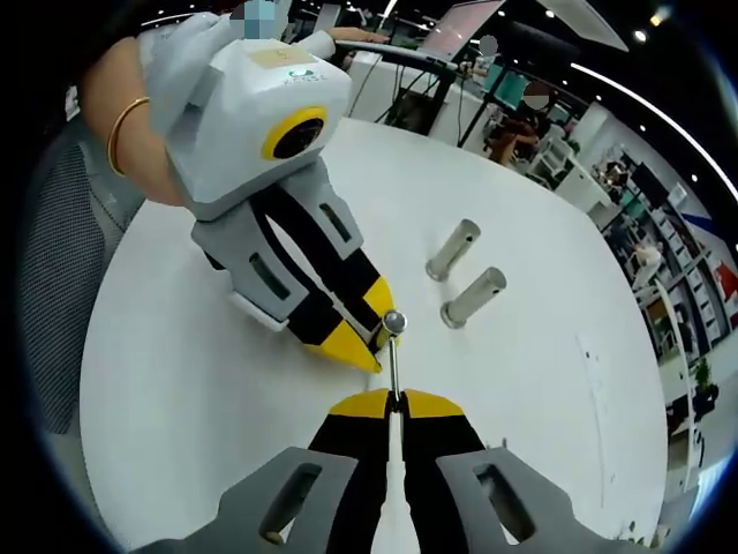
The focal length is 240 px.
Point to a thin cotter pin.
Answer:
(392, 365)

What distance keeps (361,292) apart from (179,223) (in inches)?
8.10

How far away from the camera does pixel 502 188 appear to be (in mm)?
428

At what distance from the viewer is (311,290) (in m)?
0.121

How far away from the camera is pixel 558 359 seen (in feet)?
0.750

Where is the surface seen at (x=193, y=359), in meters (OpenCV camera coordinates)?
(-0.134, 0.054, 0.126)

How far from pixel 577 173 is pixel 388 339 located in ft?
11.513

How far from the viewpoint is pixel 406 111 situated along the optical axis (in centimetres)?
167.4

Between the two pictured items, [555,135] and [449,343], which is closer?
[449,343]

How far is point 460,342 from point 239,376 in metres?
0.178

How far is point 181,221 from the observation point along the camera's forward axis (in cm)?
17.7

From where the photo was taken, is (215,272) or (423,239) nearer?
(215,272)

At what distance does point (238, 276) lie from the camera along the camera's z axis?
96 mm

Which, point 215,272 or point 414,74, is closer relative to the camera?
point 215,272

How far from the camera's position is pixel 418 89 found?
1418 mm

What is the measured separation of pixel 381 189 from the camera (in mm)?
288

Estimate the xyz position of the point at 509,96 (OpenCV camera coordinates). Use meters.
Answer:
(0.820, -1.221, 1.107)

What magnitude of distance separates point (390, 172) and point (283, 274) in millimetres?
263
